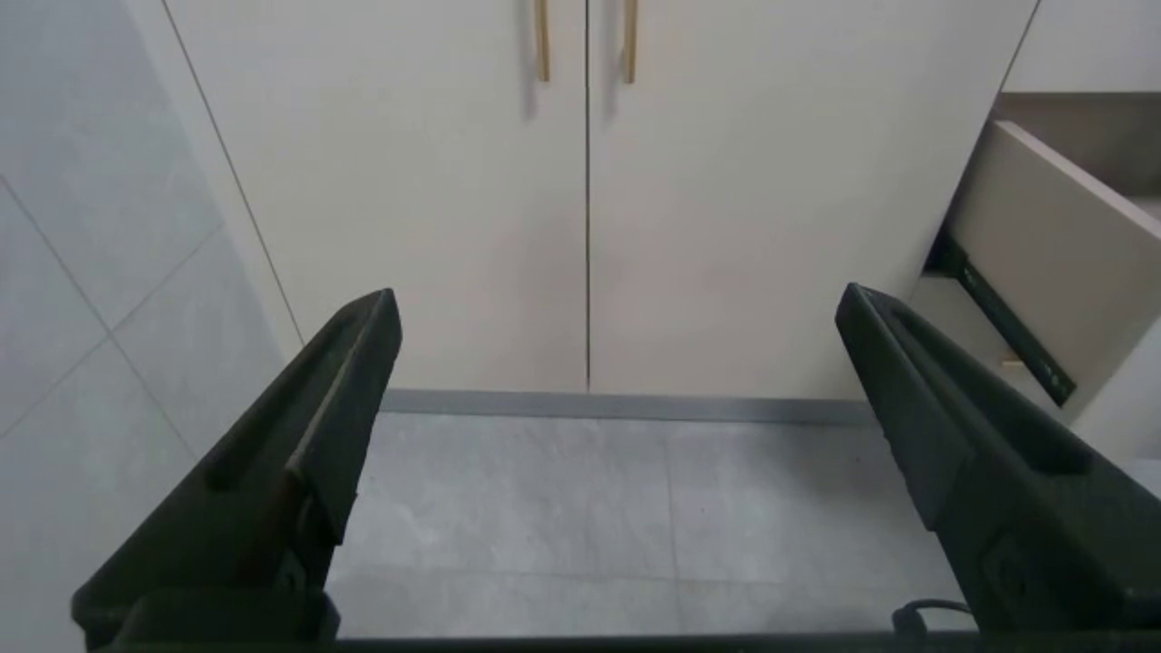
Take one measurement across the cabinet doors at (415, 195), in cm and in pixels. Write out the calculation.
Physical size ≈ 39.2 cm
Edge pixels: (245, 195), (585, 195)
Size in the image = 585 - 245 = 340 px
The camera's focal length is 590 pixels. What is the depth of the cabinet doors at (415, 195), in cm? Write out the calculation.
Distance = focal length × physical size / size in the image = 590 × 39.2 / 340 = 68.0 cm
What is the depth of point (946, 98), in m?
0.576
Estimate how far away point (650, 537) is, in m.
0.831
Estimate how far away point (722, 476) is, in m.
0.901
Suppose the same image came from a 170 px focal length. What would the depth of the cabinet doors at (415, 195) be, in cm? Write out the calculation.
Distance = focal length × physical size / size in the image = 170 × 39.2 / 340 = 19.6 cm
